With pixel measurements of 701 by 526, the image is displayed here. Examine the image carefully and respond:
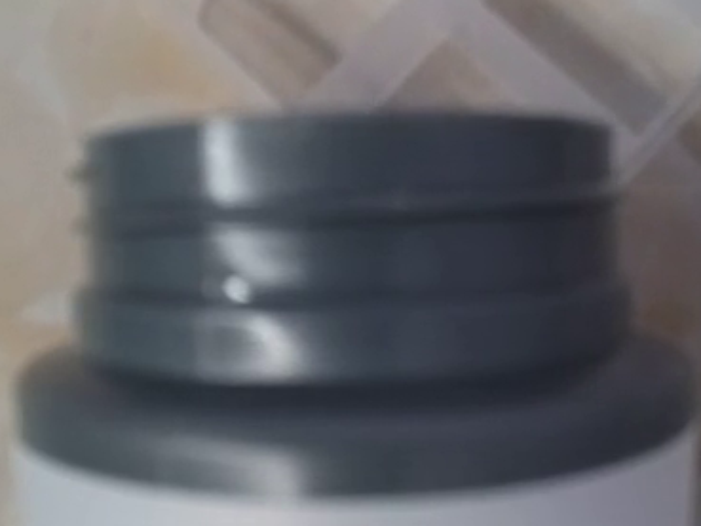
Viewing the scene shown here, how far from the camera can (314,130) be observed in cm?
6.0

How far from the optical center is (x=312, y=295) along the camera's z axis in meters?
0.060

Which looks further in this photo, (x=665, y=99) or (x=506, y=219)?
(x=665, y=99)

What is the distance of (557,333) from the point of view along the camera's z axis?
0.062 metres

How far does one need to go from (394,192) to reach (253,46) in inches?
3.22

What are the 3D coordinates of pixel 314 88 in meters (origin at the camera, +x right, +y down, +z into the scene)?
(-0.005, -0.024, 0.133)

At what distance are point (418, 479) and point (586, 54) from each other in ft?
0.303

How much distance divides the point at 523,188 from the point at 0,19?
108 millimetres

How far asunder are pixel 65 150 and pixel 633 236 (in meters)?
0.080

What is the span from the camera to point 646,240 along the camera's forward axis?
0.123 meters

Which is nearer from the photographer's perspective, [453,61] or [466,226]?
[466,226]

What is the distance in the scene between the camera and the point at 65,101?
138mm

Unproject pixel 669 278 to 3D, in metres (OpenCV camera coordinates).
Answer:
(0.041, 0.002, 0.122)

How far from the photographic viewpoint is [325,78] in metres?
0.133

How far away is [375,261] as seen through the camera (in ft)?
0.198

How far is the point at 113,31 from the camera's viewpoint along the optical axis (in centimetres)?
13.9

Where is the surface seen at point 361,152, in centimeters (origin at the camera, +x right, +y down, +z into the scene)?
(0.1, -0.7, 6.0)

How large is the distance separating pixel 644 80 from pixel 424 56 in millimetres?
30

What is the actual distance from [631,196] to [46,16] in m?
0.090

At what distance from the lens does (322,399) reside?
56mm

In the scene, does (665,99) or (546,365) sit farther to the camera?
(665,99)
